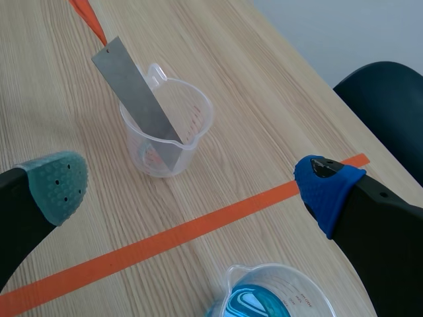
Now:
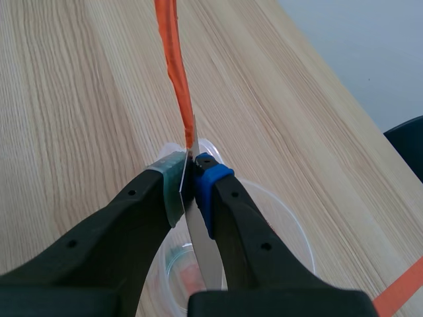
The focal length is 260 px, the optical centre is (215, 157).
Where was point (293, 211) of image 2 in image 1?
[237, 127]
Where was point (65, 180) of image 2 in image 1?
[81, 104]
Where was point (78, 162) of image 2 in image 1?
[88, 95]
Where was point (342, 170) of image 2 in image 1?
[282, 105]
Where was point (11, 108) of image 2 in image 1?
[46, 67]
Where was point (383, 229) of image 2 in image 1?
[312, 142]
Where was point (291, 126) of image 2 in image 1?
[242, 77]
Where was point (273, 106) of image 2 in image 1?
[228, 65]
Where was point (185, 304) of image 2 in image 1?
[154, 168]
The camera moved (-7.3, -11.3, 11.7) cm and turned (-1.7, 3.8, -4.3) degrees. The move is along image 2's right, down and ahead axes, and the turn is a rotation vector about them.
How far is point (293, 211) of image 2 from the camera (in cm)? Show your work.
Match in image 1: (237, 127)
Lens distortion: small
With the camera's turn undone = (237, 127) rotated by (1.7, -3.8, 4.3) degrees = (222, 120)
Shift in y = 120 − 211 = -91 px
Pixels from centre = 120 − 157 = -37 px
Depth = (focal length × move down − pixels from centre × move ahead) ÷ shift = (260 × (-11.3) − (-37) × 11.7) ÷ (-91) = (-2938 − (-432.9)) ÷ (-91) = -2505.1 ÷ (-91) = 27.5 cm
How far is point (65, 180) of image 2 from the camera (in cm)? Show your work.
Match in image 1: (81, 104)
Lens distortion: small
With the camera's turn undone = (81, 104) rotated by (1.7, -3.8, 4.3) degrees = (62, 83)
Shift in y = 83 − 180 = -97 px
Pixels from centre = 83 − 157 = -74 px
Depth = (focal length × move down − pixels from centre × move ahead) ÷ shift = (260 × (-11.3) − (-74) × 11.7) ÷ (-97) = (-2938 − (-865.8)) ÷ (-97) = -2072.2 ÷ (-97) = 21.4 cm
